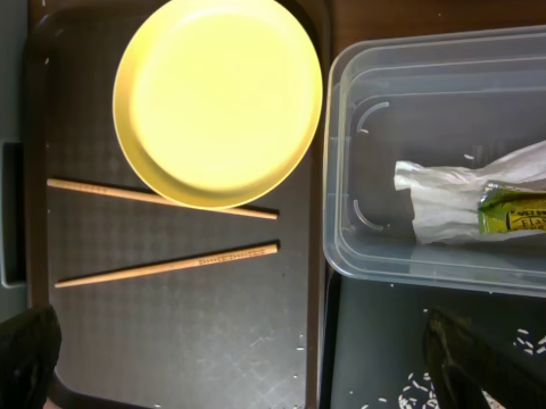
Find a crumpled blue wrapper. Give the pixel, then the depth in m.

I can't tell, because I don't see any crumpled blue wrapper.

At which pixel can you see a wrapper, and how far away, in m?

column 513, row 194, 0.264 m

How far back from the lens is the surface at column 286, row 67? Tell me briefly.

The depth is 0.314 m.

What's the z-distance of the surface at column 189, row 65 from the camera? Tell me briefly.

Estimated at 0.330 m.

